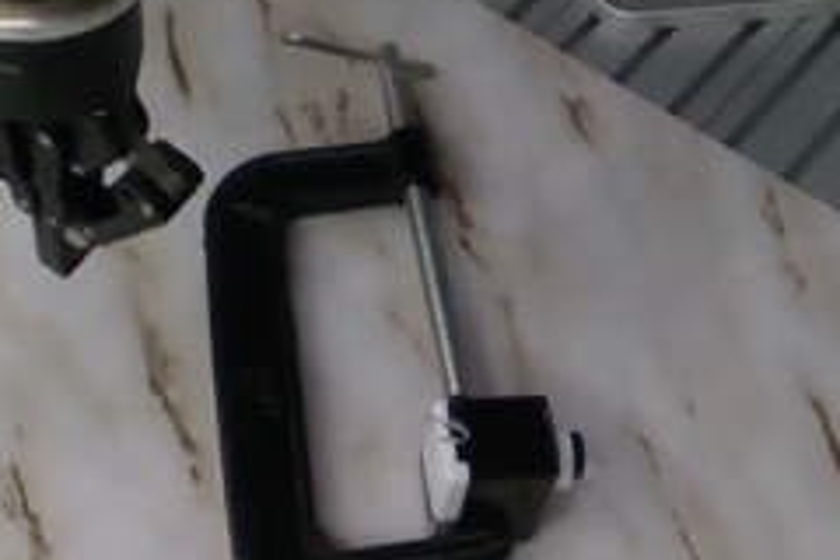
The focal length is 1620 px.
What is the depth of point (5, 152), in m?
0.615
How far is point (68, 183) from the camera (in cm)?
61.6
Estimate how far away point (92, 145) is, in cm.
58.8
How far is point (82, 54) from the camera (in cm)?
54.1
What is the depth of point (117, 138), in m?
0.581
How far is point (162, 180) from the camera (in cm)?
59.5
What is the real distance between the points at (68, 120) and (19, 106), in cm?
3.4
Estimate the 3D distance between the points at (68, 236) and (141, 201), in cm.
7.7
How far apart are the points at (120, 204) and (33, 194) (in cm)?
5.2
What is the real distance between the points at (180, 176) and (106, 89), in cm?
4.9
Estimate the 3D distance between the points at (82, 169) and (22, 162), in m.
0.030
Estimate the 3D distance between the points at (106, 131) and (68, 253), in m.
0.104
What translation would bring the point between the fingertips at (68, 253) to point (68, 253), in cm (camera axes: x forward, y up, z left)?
-1.7, -0.1, -0.4
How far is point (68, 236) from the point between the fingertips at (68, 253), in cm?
2.8
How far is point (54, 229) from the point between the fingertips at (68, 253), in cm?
3.4
